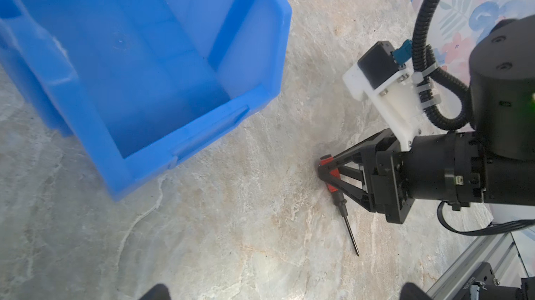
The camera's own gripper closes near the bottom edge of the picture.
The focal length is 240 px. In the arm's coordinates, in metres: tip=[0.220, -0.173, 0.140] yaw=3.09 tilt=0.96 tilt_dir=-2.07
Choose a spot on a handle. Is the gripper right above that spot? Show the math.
Handle: at (333, 174)
Going straight down, the gripper lands at: (201, 276)
Offset right in the picture: about 0.135 m
Offset up in the picture: about 0.097 m
Picture right, in the arm's axes = (cos(yaw), sin(yaw)) = (cos(3.09), sin(3.09)) = (-0.999, 0.052)
Picture up, in the arm's axes = (-sin(yaw), cos(yaw)) = (-0.052, -0.999)
Move = offset right * picture right + offset up * picture up = 0.135 * (-0.999, 0.052) + 0.097 * (-0.052, -0.999) = (-0.140, -0.090) m
New position = tip + move = (0.220, -0.173) + (-0.140, -0.090) = (0.080, -0.263) m
Length of the move = sqrt((-0.140)^2 + (-0.090)^2) = 0.166 m
Lined up (within 0.02 m)? 0.166 >= 0.02, so no
